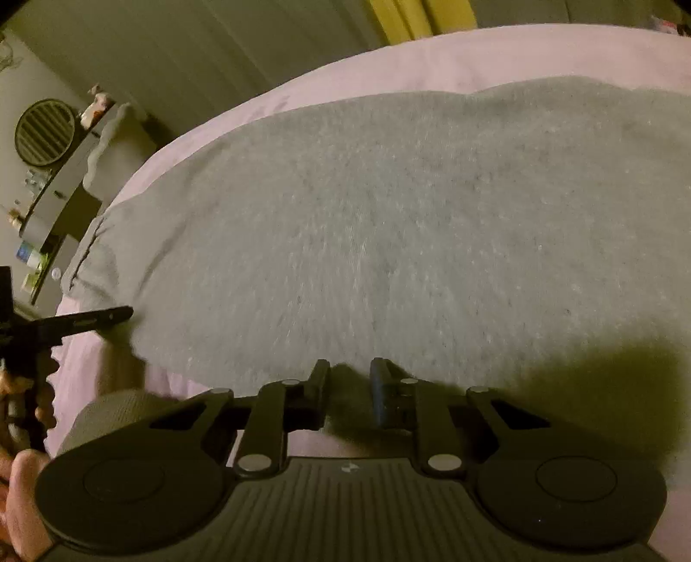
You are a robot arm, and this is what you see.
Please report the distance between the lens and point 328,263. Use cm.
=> 16.1 centimetres
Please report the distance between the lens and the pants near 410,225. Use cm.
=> 14.6 centimetres
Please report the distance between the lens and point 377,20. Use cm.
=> 78.3 centimetres
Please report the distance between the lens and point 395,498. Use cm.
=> 4.8 centimetres
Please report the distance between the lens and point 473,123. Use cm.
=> 14.9 centimetres
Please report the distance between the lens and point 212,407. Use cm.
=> 7.6 centimetres
